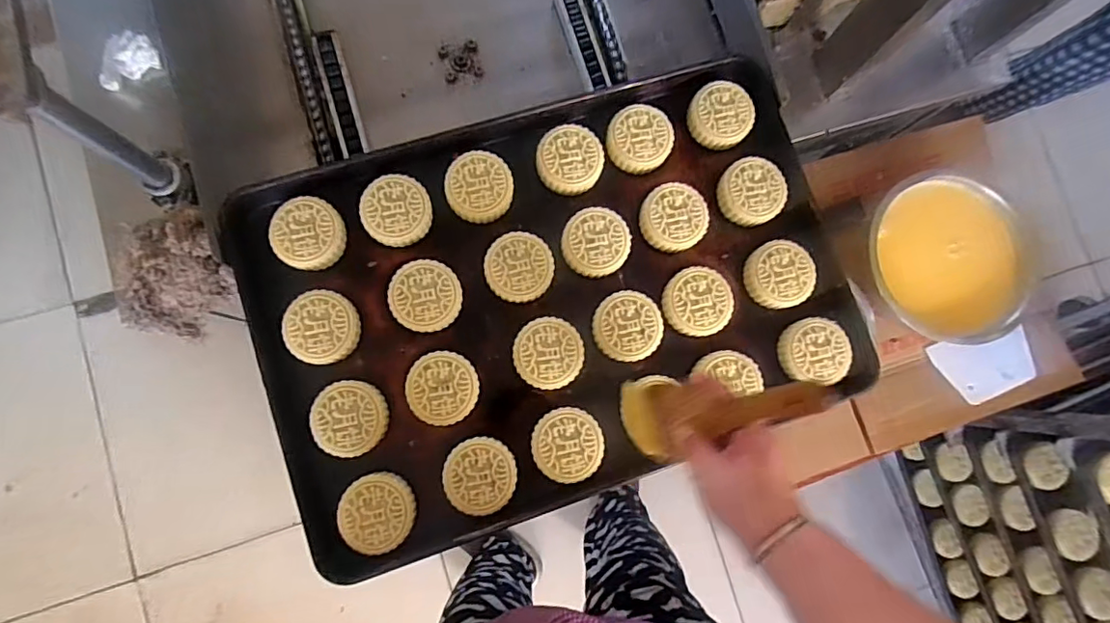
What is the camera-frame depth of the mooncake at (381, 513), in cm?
51.0
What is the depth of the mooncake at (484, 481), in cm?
52.2
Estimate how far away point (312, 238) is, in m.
0.530
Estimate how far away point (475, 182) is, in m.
0.554
